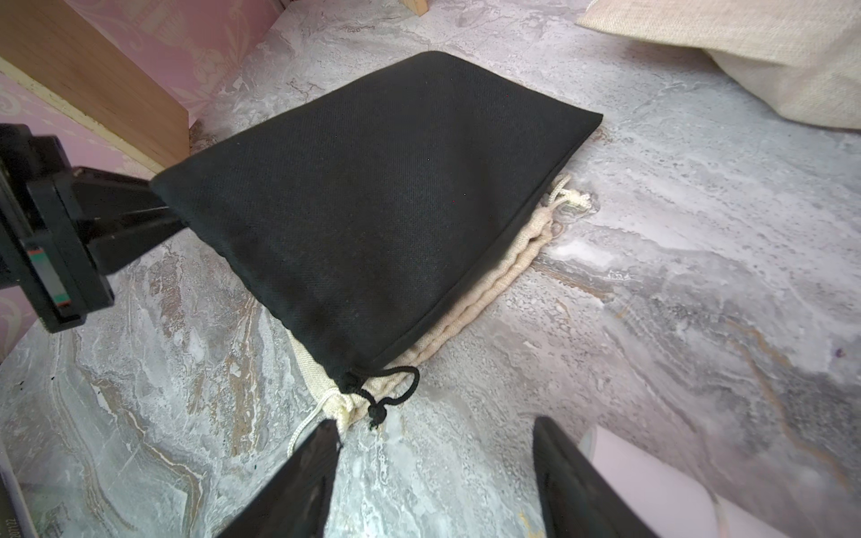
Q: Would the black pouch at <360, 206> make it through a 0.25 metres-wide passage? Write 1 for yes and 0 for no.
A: 1
